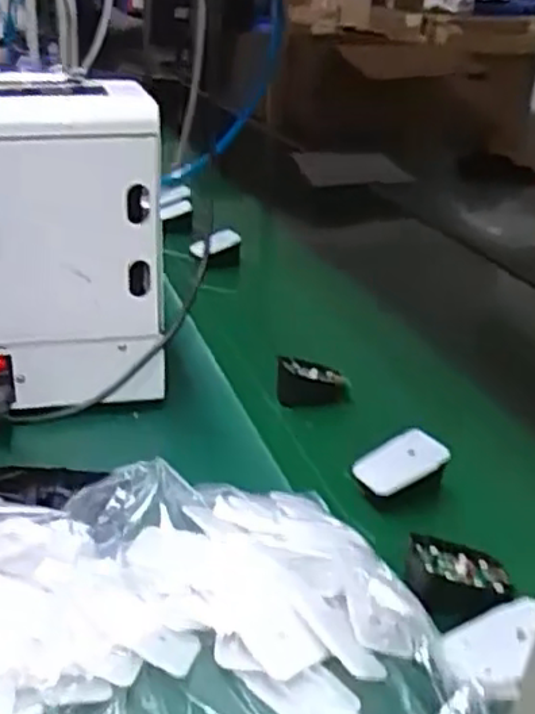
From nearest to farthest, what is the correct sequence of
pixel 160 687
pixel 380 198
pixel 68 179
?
pixel 160 687 → pixel 68 179 → pixel 380 198

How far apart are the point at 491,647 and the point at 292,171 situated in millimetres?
1403

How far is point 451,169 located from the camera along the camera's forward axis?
1.752 meters

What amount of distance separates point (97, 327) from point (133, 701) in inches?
13.81

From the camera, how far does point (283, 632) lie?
0.466 m

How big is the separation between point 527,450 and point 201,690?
29.56 inches

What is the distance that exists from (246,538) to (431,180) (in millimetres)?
1311

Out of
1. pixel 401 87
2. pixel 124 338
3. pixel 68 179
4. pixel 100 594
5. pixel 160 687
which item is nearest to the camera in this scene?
pixel 160 687

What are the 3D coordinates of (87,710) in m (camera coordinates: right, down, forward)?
(-0.100, 0.195, 0.424)

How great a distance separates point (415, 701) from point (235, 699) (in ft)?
0.355

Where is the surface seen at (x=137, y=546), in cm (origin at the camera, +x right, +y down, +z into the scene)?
(-8.4, 12.3, 50.3)

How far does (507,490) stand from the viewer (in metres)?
1.084

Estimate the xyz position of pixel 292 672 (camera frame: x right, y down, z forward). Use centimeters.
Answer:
(1.4, 18.2, 45.5)

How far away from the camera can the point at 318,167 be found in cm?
179.2

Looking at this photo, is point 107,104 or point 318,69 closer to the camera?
point 107,104

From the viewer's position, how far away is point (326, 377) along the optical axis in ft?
2.638

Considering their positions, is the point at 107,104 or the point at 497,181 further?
the point at 497,181

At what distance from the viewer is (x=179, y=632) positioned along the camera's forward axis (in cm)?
46.7

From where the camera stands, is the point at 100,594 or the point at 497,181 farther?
the point at 497,181

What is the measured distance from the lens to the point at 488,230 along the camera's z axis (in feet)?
4.970

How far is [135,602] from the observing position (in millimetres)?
476

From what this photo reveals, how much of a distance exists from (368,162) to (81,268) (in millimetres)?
1158

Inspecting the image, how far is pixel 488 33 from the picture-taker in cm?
253.3
